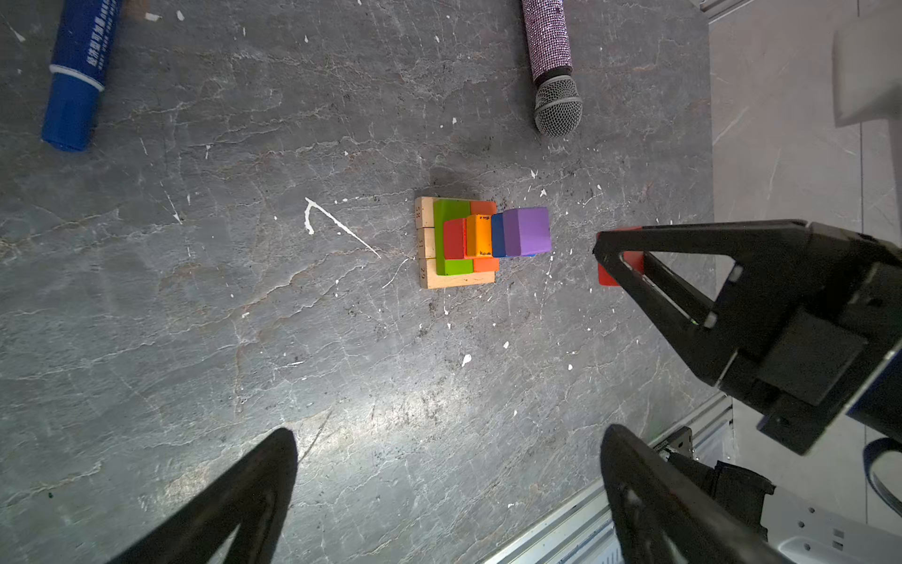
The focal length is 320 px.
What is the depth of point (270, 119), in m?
0.222
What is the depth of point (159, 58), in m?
0.191
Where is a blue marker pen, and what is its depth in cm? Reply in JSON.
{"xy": [80, 61], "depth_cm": 16.2}
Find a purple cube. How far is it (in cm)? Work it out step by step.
Location: (527, 226)
Edges: (503, 233), (549, 230)
Size in pixels = √((549 − 503)² + (233 − 230)²) = 46 px
Real size ≈ 3.3 cm
Distance from the camera = focal length × real size / size in pixels = 320 × 3.3 / 46 = 23.0 cm
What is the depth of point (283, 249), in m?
0.226
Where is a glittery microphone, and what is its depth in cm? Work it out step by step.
Location: (559, 102)
Edges: (532, 69), (572, 64)
Size in pixels = √((572 − 532)² + (69 − 64)²) = 40 px
Real size ≈ 4.0 cm
Distance from the camera = focal length × real size / size in pixels = 320 × 4.0 / 40 = 32.0 cm
